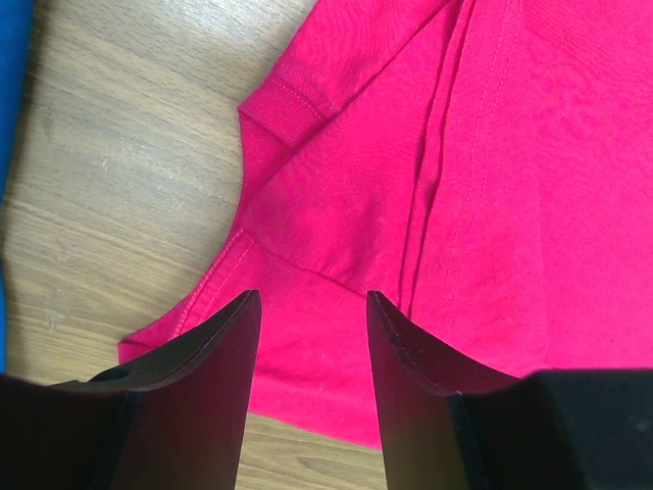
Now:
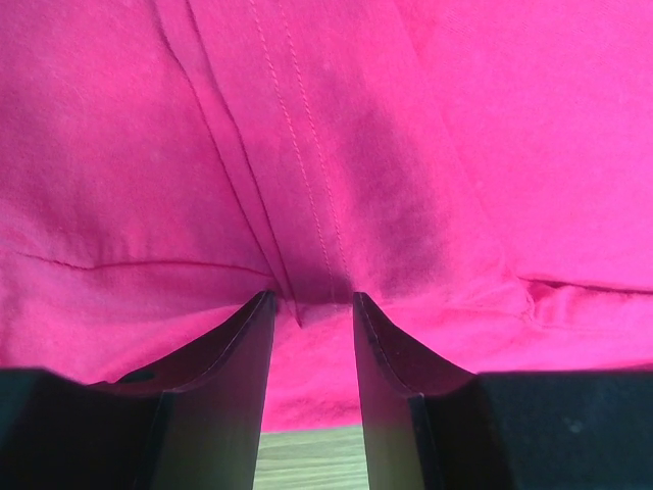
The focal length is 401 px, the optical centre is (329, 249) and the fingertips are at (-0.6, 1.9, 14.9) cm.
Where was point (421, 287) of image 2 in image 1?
[493, 352]
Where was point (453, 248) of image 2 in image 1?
[522, 330]
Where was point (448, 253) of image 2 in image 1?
[518, 333]
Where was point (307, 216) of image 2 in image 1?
[440, 282]
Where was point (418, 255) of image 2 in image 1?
[499, 329]
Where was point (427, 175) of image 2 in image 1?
[523, 279]
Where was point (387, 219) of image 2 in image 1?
[488, 300]
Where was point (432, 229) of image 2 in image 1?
[514, 314]
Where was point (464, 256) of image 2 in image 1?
[526, 338]
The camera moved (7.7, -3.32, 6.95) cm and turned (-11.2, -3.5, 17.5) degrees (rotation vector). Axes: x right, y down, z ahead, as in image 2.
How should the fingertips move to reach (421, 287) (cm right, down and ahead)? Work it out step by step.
Same point in image 1: (493, 352)
Lens distortion: small
Without the rotation = (493, 352) rotated by (11.2, 3.5, -17.5) degrees = (531, 217)
Parallax in x = 531 − 421 = 110 px
Pixels from centre = 531 − 329 = 202 px
Depth = (focal length × move right − pixels from centre × move ahead) ÷ parallax = (401 × 7.7 − 202 × 6.95) ÷ 110 = (3087.7 − 1403.9) ÷ 110 = 1683.8 ÷ 110 = 15.3 cm
Right of the camera = (x − centre x) × depth ÷ focal length = (421 − 329) × 15.3 ÷ 401 = 3.5 cm
Down from the camera = (y − centre y) × depth ÷ focal length = (287 − 249) × 15.3 ÷ 401 = 1.4 cm
Offset = (right, down, depth) − fingertips = (3.5, 1.4, 15.3) − (-0.6, 1.9, 14.9) = (4.1, -0.5, 0.4) cm
Between the fingers? maybe
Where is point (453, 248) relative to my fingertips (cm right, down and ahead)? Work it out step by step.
Same point in image 1: (522, 330)
Lens distortion: small
Without the rotation = (522, 330) rotated by (11.2, 3.5, -17.5) degrees = (556, 186)
Parallax in x = 556 − 453 = 103 px
Pixels from centre = 556 − 329 = 227 px
Depth = (focal length × move right − pixels from centre × move ahead) ÷ parallax = (401 × 7.7 − 227 × 6.95) ÷ 103 = (3087.7 − 1577.65) ÷ 103 = 1510.05 ÷ 103 = 14.7 cm
Right of the camera = (x − centre x) × depth ÷ focal length = (453 − 329) × 14.7 ÷ 401 = 4.5 cm
Down from the camera = (y − centre y) × depth ÷ focal length = (248 − 249) × 14.7 ÷ 401 = 0.0 cm
Offset = (right, down, depth) − fingertips = (4.5, 0.0, 14.7) − (-0.6, 1.9, 14.9) = (5.1, -1.9, -0.2) cm
Between the fingers? no
